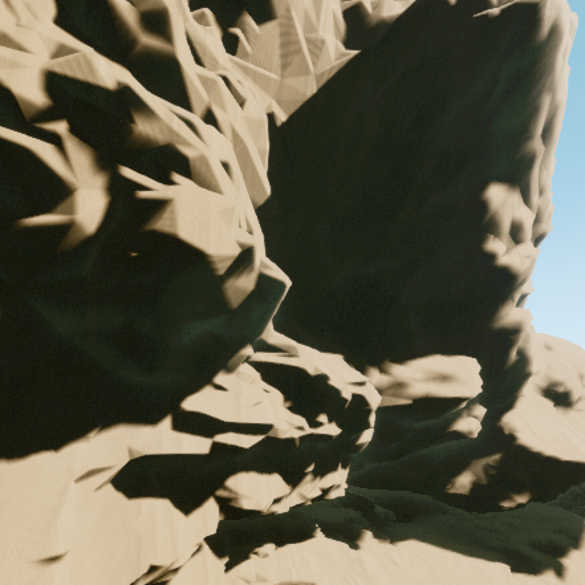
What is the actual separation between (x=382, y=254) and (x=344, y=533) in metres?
15.2

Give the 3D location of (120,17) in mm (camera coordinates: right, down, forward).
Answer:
(-4355, -6850, 11054)

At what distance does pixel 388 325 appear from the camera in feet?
77.9

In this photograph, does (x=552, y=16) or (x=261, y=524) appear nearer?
(x=261, y=524)

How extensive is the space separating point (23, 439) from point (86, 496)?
1861mm

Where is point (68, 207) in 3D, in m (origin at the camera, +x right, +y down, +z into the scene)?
(-4.44, -1.65, 8.39)

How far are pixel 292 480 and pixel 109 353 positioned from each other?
990cm

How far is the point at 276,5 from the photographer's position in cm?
1751

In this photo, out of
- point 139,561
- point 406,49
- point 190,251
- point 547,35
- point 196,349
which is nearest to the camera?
point 190,251

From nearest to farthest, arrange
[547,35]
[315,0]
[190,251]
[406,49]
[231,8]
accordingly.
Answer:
[190,251] → [231,8] → [315,0] → [406,49] → [547,35]

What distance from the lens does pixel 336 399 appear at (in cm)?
1746

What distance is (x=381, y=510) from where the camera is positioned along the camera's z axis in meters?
49.8

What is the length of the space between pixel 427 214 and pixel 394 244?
7.90 feet

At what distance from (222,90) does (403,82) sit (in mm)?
11569

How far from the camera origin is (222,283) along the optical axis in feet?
34.1

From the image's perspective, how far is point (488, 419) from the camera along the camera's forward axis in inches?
1162

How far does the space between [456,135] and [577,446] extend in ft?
64.3

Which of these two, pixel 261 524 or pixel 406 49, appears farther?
pixel 406 49

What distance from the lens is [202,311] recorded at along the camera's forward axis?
1077 cm

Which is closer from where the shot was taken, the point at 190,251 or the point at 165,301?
the point at 190,251

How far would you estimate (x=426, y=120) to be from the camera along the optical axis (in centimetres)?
2249

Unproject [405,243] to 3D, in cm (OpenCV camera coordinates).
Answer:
(620, -263, 2400)

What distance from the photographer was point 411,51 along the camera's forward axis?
21.4m
